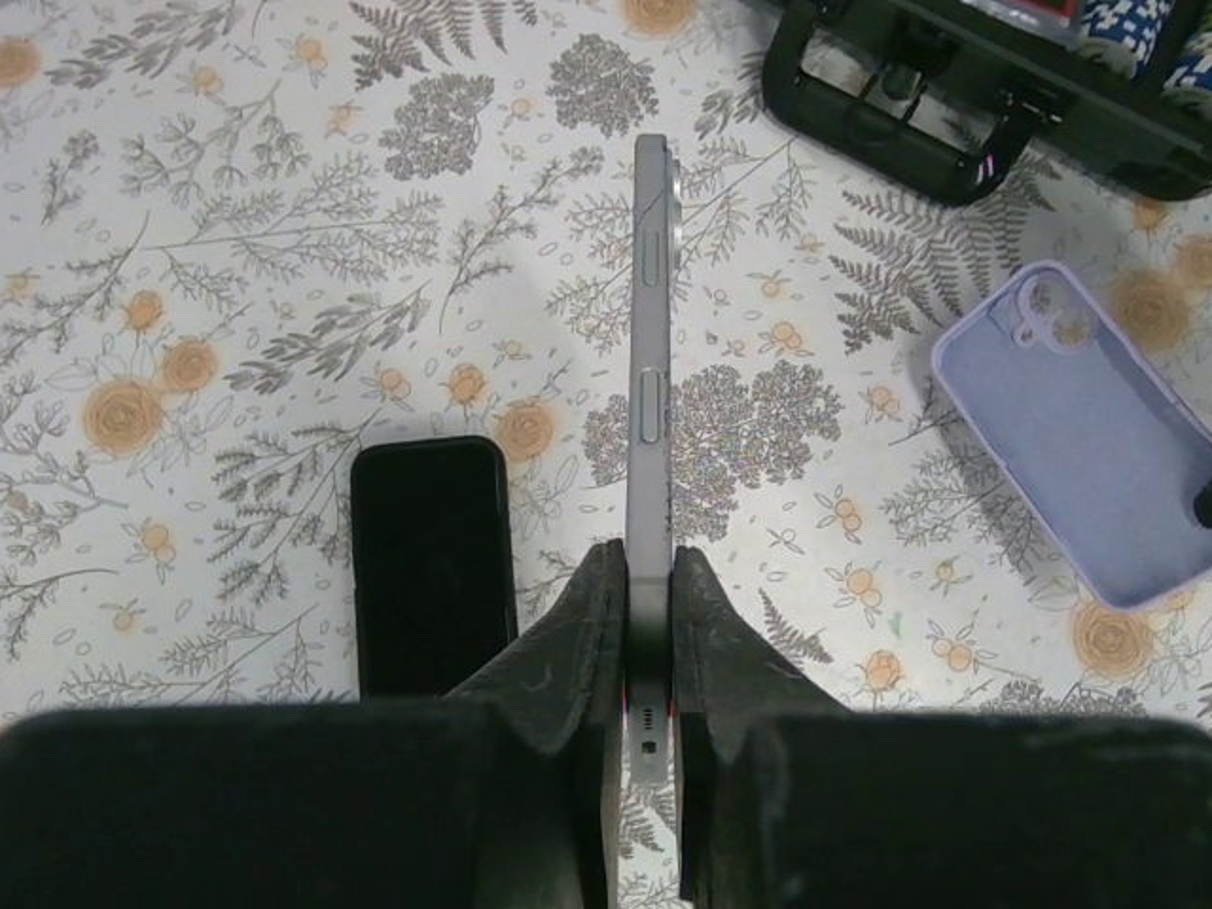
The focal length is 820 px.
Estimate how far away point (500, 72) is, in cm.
44.0
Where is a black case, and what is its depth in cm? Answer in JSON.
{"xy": [998, 71], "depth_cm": 39.7}
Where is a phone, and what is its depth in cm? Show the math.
Position in the image: (428, 500)
Edges: (355, 571), (512, 563)
Size in pixels = sqrt((512 - 355)^2 + (571 - 563)^2) = 157 px
Real size ≈ 7.5 cm
Distance = focal length * real size / size in pixels = 820 * 7.5 / 157 = 39.2 cm
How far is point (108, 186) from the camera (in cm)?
42.7
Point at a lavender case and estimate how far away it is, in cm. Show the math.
Position in the image: (1105, 449)
Edges: (992, 295), (1199, 575)
Size in pixels = sqrt((1199 - 992)^2 + (575 - 295)^2) = 348 px
Real size ≈ 16.6 cm
Distance = focal length * real size / size in pixels = 820 * 16.6 / 348 = 39.1 cm
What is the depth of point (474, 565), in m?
0.389
